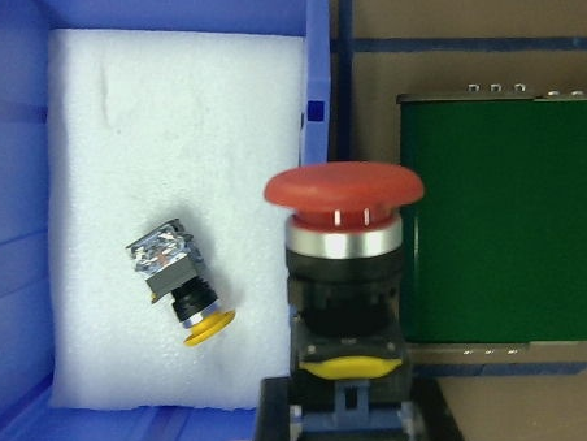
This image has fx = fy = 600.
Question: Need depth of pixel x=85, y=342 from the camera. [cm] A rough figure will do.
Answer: It's about 42 centimeters away.

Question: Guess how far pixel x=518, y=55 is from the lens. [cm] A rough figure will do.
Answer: I'd say 43 centimeters.

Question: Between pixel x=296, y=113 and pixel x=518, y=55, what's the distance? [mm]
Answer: It's about 168 millimeters.

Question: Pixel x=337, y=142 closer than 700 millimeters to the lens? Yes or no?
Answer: Yes.

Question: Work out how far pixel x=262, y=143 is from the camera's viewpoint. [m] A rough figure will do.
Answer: It's roughly 0.41 meters from the lens.

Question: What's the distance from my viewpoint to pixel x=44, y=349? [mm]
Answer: I'd say 425 millimeters.

